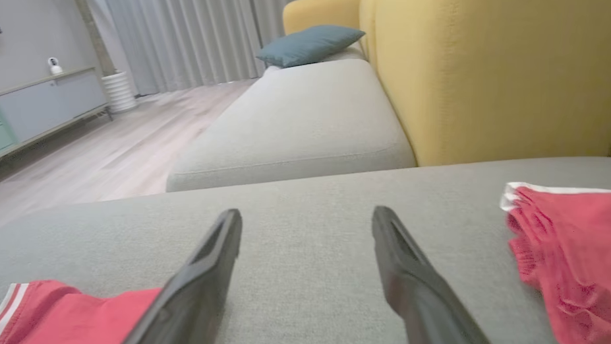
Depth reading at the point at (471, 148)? 0.56 metres.
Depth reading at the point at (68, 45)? 3.02 metres.
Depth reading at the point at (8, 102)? 2.07 metres.
